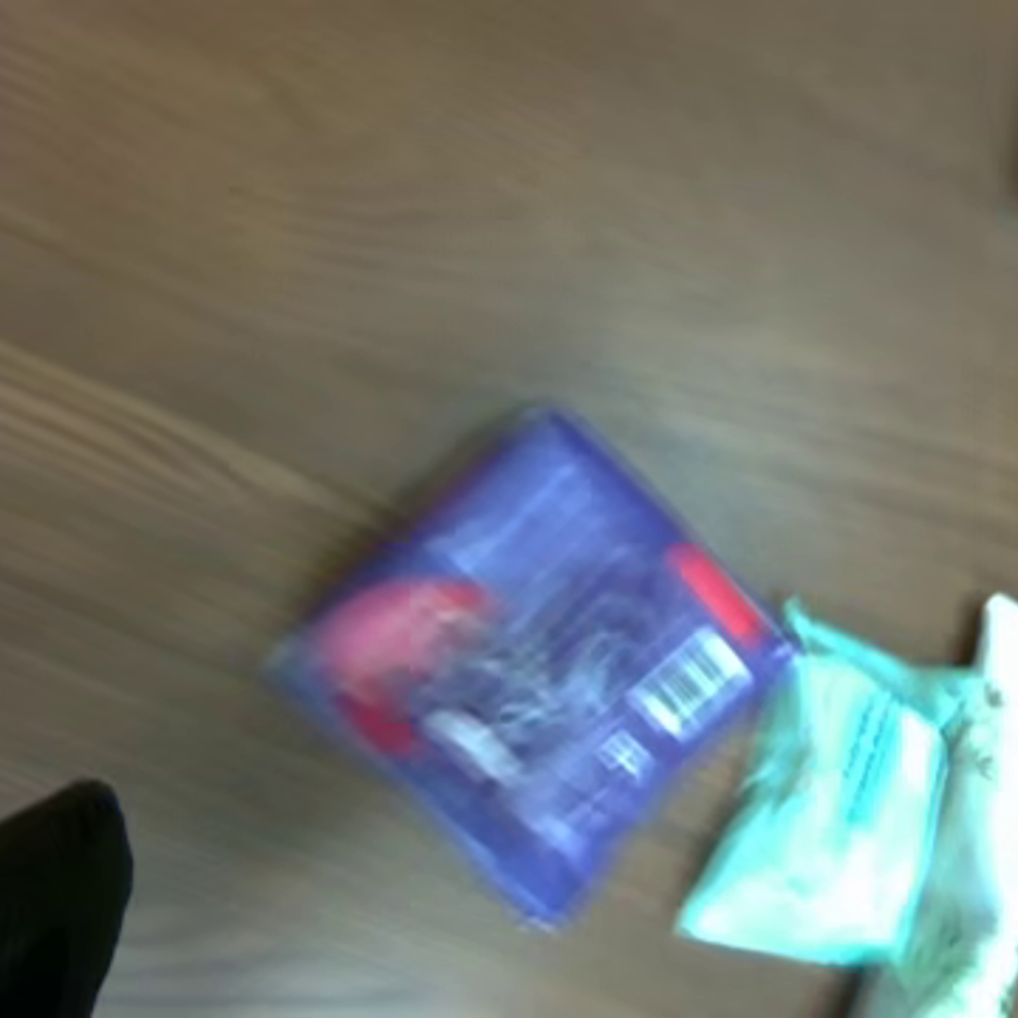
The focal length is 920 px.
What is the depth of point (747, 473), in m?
0.36
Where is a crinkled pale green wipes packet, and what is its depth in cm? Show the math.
Pixel: (821, 863)
Endpoints: (784, 954), (887, 658)
Span in pixels = √((887 − 784)² + (954 − 658)²) = 313 px
True span ≈ 11.6 cm
Distance = focal length × true span / span in pixels = 920 × 11.6 / 313 = 34.1 cm
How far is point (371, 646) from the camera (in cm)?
28.0
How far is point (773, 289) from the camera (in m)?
0.36
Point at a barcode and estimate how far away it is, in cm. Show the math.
Pixel: (694, 680)
Endpoints: (652, 720), (732, 648)
Span in pixels = √((732 − 652)² + (720 − 648)²) = 108 px
True span ≈ 3.4 cm
Distance = focal length × true span / span in pixels = 920 × 3.4 / 108 = 29.0 cm
